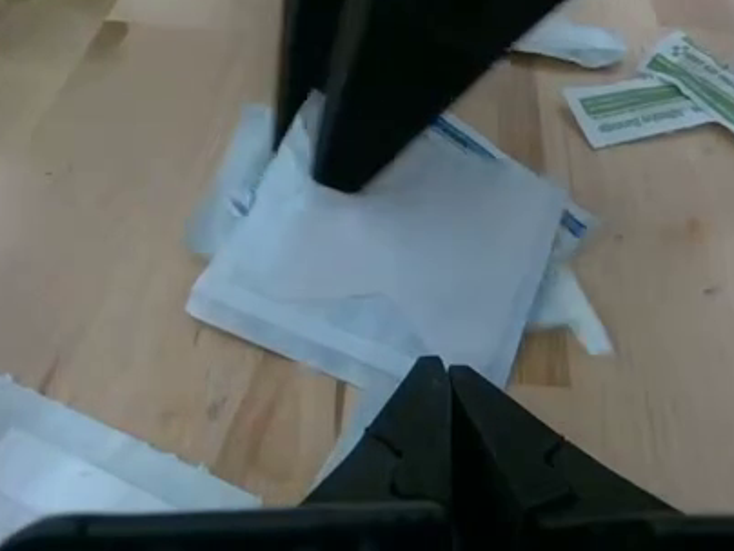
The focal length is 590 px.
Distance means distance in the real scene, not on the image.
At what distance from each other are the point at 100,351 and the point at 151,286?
0.66 inches

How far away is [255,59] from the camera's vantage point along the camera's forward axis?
0.17 m

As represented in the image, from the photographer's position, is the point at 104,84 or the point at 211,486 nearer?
the point at 211,486

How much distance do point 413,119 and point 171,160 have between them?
65 mm

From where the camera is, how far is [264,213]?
12.5cm

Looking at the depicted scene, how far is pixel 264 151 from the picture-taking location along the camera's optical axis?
0.15m

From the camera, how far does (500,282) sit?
0.392ft

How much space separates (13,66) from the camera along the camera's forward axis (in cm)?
16.8

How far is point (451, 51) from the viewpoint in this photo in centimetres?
10.8

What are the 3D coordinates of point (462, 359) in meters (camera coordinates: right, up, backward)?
(0.019, -0.016, -0.112)

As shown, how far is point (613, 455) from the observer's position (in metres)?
0.10

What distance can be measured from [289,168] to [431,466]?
0.08 metres

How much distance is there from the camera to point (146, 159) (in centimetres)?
14.8

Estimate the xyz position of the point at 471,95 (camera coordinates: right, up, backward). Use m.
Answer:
(0.029, 0.050, -0.163)

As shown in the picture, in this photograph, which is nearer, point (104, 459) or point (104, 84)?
point (104, 459)

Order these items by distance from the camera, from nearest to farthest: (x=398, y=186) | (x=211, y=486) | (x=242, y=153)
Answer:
1. (x=211, y=486)
2. (x=398, y=186)
3. (x=242, y=153)

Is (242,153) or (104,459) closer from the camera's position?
(104,459)

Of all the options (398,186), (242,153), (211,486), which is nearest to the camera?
(211,486)

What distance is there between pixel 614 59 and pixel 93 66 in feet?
0.49

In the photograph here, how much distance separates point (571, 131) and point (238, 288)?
9.7cm

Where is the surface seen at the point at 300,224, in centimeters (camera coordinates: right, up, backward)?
(-1.3, 1.0, -12.2)

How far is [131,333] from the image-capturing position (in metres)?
0.12
